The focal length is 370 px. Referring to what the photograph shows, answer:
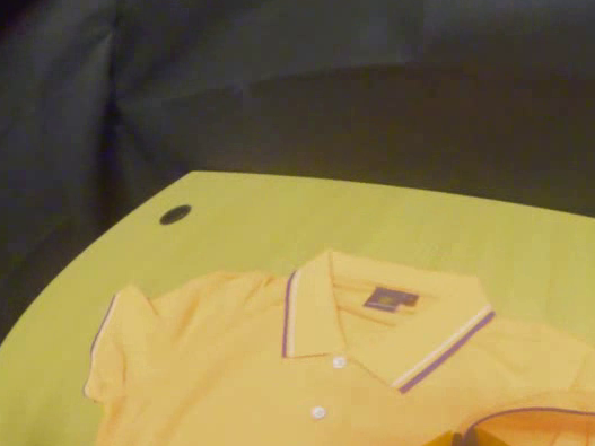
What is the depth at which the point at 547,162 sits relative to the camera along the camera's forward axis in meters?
0.34

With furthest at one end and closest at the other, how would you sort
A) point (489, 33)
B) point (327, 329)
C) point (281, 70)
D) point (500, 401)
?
point (281, 70) → point (489, 33) → point (327, 329) → point (500, 401)

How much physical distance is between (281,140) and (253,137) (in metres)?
0.07

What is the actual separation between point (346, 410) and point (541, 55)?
42.1cm

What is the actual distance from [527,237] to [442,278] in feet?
0.41

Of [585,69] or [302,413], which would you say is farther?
[585,69]

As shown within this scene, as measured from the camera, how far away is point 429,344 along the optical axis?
0.23 meters

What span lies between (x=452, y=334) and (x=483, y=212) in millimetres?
218

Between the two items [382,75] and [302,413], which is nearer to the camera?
[302,413]

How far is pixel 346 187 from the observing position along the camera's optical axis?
522mm

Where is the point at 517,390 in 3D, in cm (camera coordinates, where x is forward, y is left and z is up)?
(17.4, -13.2, -12.2)

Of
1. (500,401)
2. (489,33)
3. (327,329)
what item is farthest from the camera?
(489,33)

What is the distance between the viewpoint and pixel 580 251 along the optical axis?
278 mm

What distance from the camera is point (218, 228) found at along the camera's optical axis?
1.615ft

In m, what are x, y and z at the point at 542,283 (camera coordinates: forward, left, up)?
(0.255, -0.209, -0.057)

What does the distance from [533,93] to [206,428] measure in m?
0.47

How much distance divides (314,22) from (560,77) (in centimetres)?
34.4

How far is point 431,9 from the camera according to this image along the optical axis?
346 millimetres

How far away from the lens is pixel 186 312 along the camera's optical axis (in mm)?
344

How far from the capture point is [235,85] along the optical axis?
603 mm

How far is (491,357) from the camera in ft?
0.67

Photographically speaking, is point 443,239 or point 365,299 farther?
point 443,239

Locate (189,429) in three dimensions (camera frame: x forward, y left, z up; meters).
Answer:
(0.215, 0.097, -0.152)
